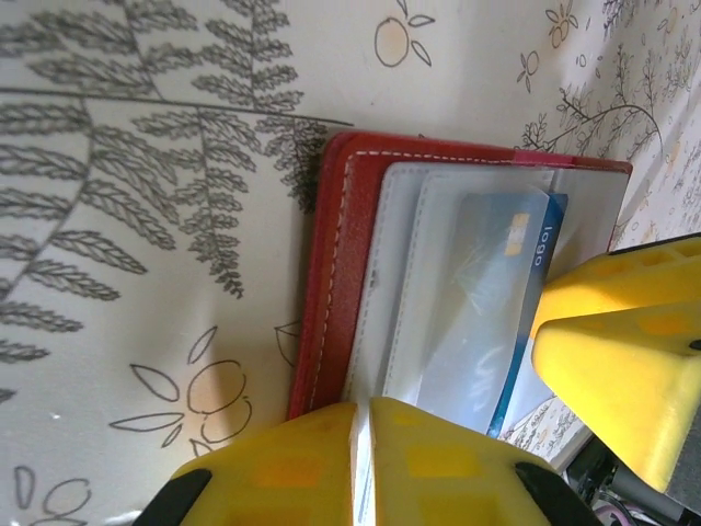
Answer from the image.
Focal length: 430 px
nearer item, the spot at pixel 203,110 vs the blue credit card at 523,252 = The spot at pixel 203,110.
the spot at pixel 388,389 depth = 100 millimetres.
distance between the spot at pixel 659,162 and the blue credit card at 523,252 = 157 millimetres.
